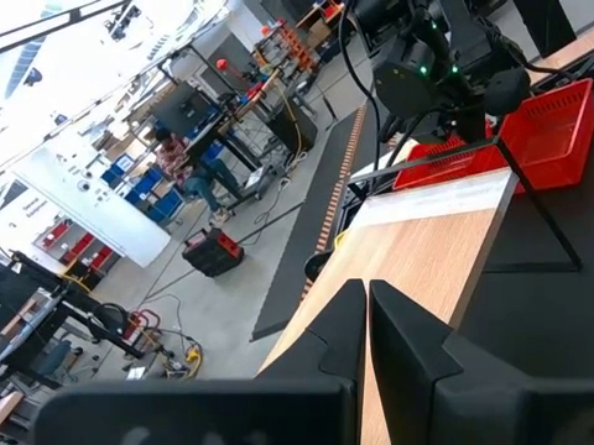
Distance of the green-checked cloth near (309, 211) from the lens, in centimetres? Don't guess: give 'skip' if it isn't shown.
skip
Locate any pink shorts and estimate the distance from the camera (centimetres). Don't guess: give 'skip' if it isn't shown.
skip
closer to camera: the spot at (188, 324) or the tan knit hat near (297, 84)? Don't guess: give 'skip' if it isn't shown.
skip
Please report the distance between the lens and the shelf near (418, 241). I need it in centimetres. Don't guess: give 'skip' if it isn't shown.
I'd estimate 35.7 cm.
